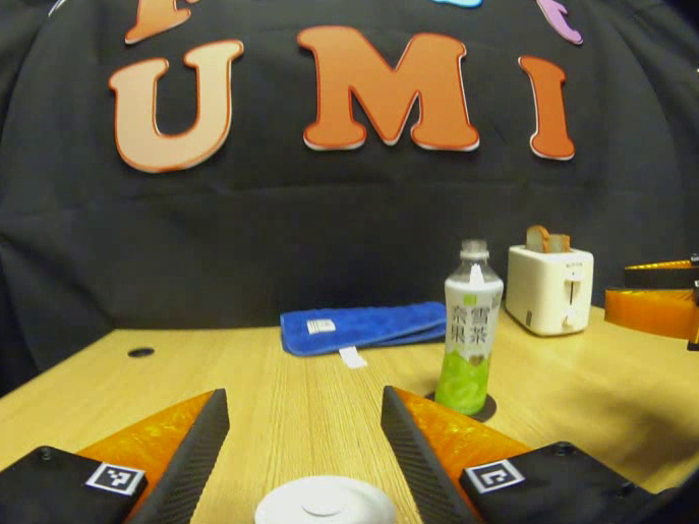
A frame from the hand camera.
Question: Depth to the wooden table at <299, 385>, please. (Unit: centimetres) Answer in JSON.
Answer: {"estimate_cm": 44.4}

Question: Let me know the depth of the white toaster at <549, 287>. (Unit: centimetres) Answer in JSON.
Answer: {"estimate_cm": 49.9}

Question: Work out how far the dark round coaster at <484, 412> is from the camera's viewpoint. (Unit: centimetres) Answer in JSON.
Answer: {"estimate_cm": 33.0}

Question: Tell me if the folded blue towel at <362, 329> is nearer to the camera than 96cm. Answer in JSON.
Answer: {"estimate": true}

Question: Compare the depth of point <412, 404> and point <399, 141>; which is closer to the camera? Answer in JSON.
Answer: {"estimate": "point <412, 404>"}

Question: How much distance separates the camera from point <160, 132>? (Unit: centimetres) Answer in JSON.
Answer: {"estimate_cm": 53.5}

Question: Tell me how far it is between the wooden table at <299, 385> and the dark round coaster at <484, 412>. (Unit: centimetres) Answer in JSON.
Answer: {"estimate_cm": 26.4}

